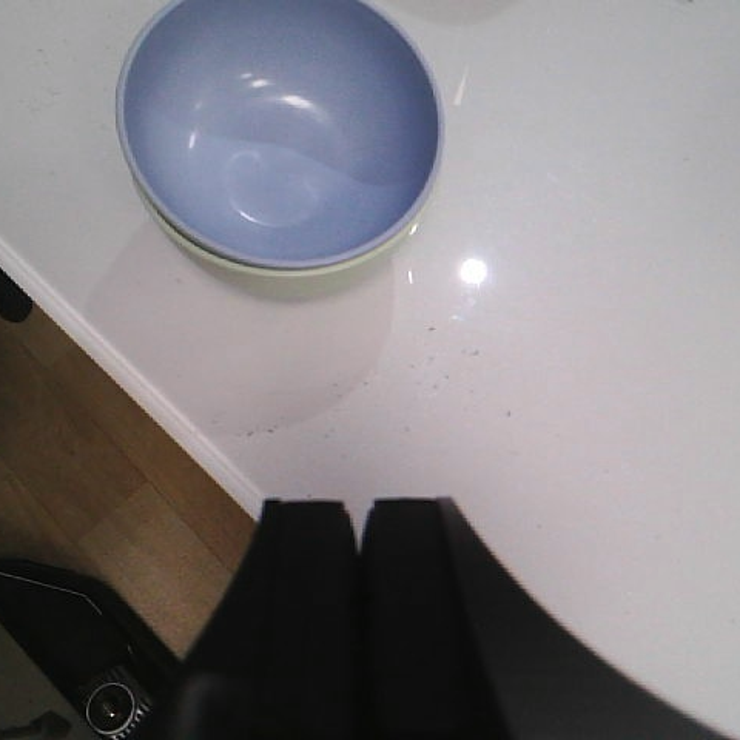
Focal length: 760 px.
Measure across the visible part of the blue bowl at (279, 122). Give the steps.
Real size ≈ 13.1 cm
Opposite edges: (121, 135), (440, 135)
Size in the image = 440 − 121 = 319 px
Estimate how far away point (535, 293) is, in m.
0.372
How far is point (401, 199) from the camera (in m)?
0.332
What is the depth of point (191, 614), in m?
1.069
